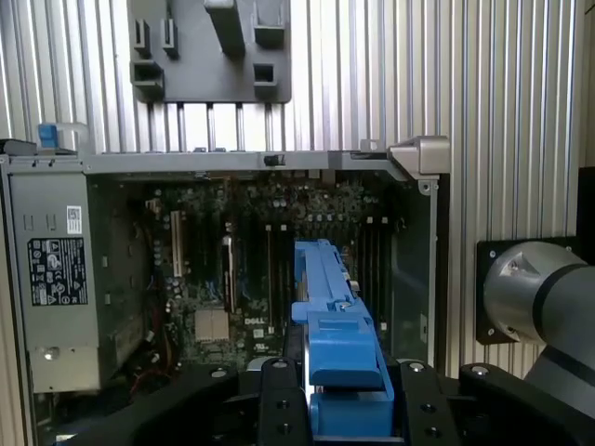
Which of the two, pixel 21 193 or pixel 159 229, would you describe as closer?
pixel 21 193

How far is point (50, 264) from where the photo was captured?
13.35 inches

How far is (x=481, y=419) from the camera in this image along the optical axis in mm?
105

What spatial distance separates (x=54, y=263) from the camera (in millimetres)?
339

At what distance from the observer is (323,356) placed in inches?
4.11

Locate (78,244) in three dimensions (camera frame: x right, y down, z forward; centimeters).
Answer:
(-20.3, 1.5, 33.9)

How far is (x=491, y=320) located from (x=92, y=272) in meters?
0.546

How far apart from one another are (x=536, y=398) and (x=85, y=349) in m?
0.378

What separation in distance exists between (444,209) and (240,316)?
302 mm

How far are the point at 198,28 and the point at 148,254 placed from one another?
0.998 feet

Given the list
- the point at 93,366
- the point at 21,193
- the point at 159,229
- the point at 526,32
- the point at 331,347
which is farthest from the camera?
the point at 526,32

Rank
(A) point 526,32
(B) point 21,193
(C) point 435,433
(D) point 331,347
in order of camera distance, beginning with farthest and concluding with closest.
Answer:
(A) point 526,32 → (B) point 21,193 → (D) point 331,347 → (C) point 435,433

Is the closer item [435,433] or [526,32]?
[435,433]

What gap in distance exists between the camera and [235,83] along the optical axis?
1.602 feet

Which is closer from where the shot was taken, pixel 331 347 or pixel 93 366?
pixel 331 347

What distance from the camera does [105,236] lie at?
37.1 centimetres

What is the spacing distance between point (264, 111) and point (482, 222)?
357mm

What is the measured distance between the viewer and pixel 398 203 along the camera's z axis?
0.484 metres

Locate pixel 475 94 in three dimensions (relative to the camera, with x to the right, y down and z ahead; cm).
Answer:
(25.6, -19.2, 52.3)

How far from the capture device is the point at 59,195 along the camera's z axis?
331 millimetres

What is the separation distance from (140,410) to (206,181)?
1.389 ft

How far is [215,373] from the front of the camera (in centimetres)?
10.5

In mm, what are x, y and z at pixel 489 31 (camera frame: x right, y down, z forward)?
(274, -281, 518)
